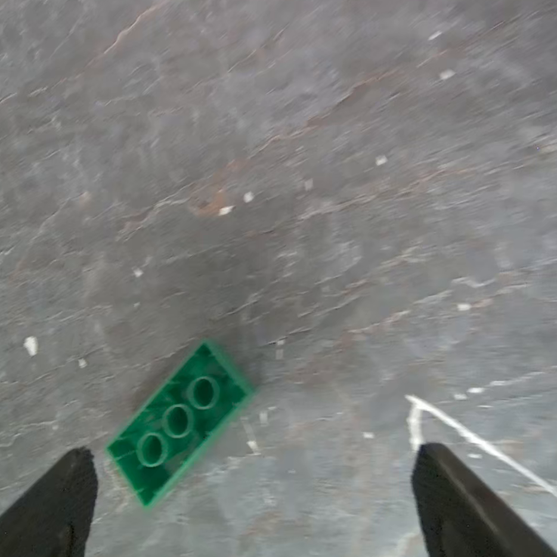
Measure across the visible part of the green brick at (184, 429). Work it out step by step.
True span ~ 3.3 cm
Endpoints: (150, 398), (206, 449)
Span in pixels = sqrt((206 - 150)**2 + (449 - 398)**2) = 76 px
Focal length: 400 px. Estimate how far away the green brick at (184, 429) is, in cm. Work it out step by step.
Depth = focal length * true span / span in pixels = 400 * 3.3 / 76 = 17.4 cm
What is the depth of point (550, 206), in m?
0.189
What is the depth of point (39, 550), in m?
0.078
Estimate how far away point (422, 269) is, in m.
0.193
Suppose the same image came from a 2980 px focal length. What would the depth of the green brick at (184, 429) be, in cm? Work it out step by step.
Depth = focal length * true span / span in pixels = 2980 * 3.3 / 76 = 129.4 cm
